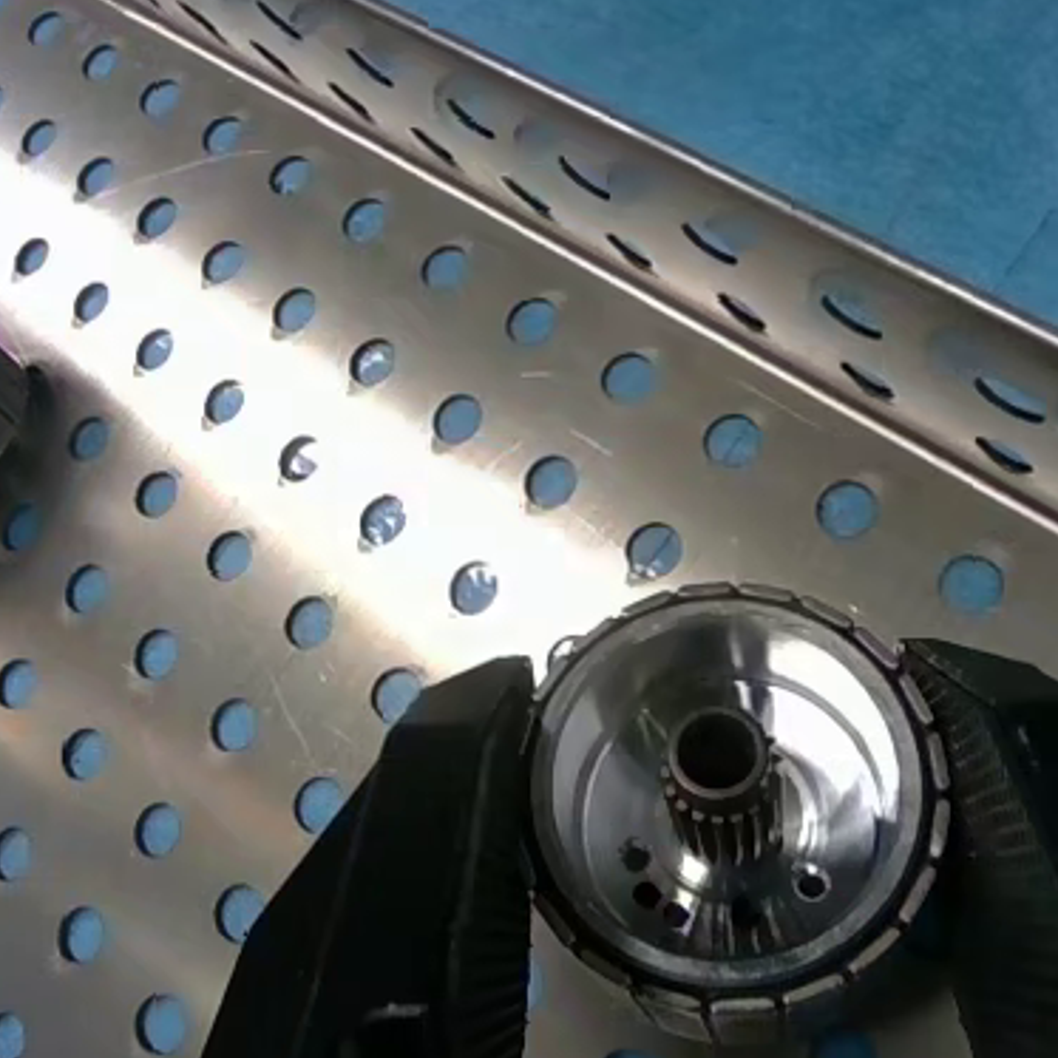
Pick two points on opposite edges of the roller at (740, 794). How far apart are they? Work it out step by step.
Actual size ≈ 3.7 cm
Opposite edges: (740, 588), (740, 1025)
Apparent size = 1025 - 588 = 437 px
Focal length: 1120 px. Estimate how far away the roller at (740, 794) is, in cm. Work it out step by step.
Distance = focal length × actual size / apparent size = 1120 × 3.7 / 437 = 9.5 cm
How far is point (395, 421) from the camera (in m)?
0.151
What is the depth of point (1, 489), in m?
0.166
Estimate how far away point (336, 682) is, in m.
0.142
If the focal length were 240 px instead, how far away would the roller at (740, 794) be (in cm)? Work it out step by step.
Distance = focal length × actual size / apparent size = 240 × 3.7 / 437 = 2.0 cm
